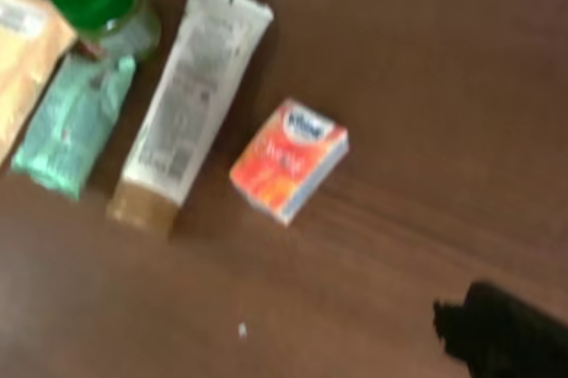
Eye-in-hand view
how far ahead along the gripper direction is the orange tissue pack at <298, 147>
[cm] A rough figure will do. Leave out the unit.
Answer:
22
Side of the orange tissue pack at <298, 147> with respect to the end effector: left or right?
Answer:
right
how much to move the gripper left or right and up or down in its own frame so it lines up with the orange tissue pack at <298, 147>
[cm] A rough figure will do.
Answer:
right 6, down 7
